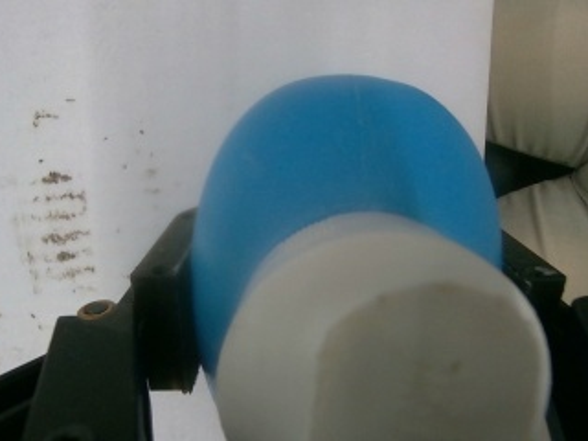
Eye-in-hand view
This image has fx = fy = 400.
> So which is further, point (158, 30) or point (513, 17)? Reply in plain English.
Point (513, 17), it's more distant.
> depth check: point (166, 219) vs point (548, 98), which is farther
Reply in plain English.
It's point (548, 98).
> Tell me how far into the scene point (92, 177) sits, measured from the camera. Reply in plain English.
The camera is 22.0 centimeters from point (92, 177).
> Compute the depth of point (74, 63) in camera coordinates. Reply in plain English.
About 20.8 centimeters.
> Give the 3D distance separating point (548, 98) and point (100, 225). Reply in plain English.
Roughly 36.1 centimeters.
> Judging from the image, how far is point (74, 63) from point (158, 30)? Reply in plain English.
Just about 4.9 centimeters.
